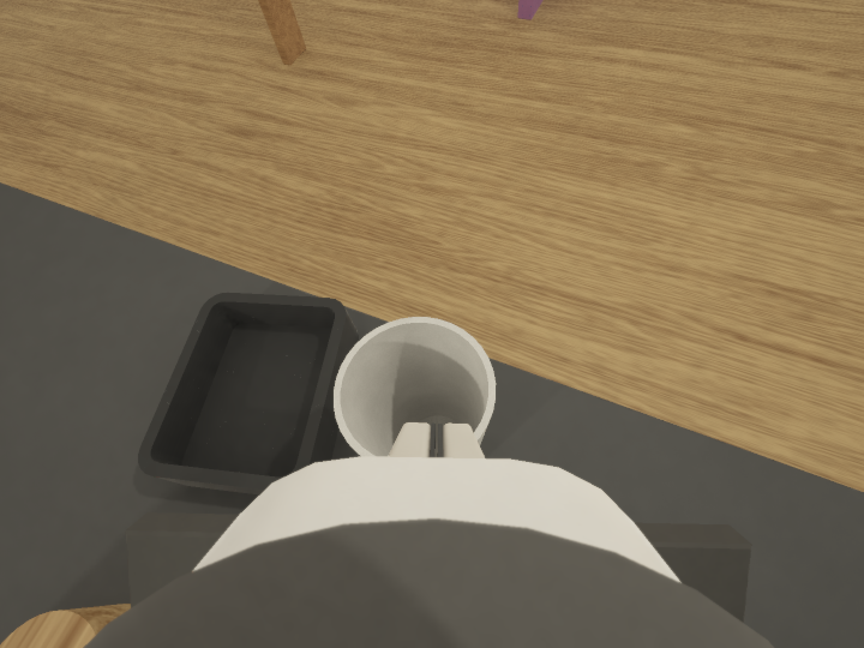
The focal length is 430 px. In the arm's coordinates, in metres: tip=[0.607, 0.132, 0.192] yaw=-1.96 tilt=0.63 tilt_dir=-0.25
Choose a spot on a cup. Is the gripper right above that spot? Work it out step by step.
Cup: at (412, 383)
Spot straight below the gripper: (461, 513)
Error right in the image ≈ -0.024 m
Error up in the image ≈ 0.061 m
Image right, in the arm's axes = (cos(yaw), sin(yaw)) = (cos(-1.96), sin(-1.96)) = (-0.379, -0.925)
Image up, in the arm's axes = (-sin(yaw), cos(yaw)) = (0.925, -0.379)
Move = error right × image right + error up × image up = -0.024 × (-0.379, -0.925) + 0.061 × (0.925, -0.379) = (0.066, -0.001) m
Goal = tip + move = (0.607, 0.132) + (0.066, -0.001) = (0.673, 0.131) m
Distance to move = √(0.066² + (-0.001)²) = 0.066 m
Lined up (within 0.02 m)? 0.066 ≥ 0.02, so no
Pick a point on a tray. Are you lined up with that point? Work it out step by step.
Tray: at (251, 393)
Spot straight below the gripper: (461, 513)
Error right in the image ≈ -0.147 m
Error up in the image ≈ 0.077 m
Image right, in the arm's axes = (cos(yaw), sin(yaw)) = (cos(-1.96), sin(-1.96)) = (-0.379, -0.925)
Image up, in the arm's axes = (-sin(yaw), cos(yaw)) = (0.925, -0.379)
Move = error right × image right + error up × image up = -0.147 × (-0.379, -0.925) + 0.077 × (0.925, -0.379) = (0.127, 0.107) m
Goal = tip + move = (0.607, 0.132) + (0.127, 0.107) = (0.734, 0.239) m
Distance to move = √(0.127² + 0.107²) = 0.166 m
Lined up (within 0.02 m)? 0.166 ≥ 0.02, so no
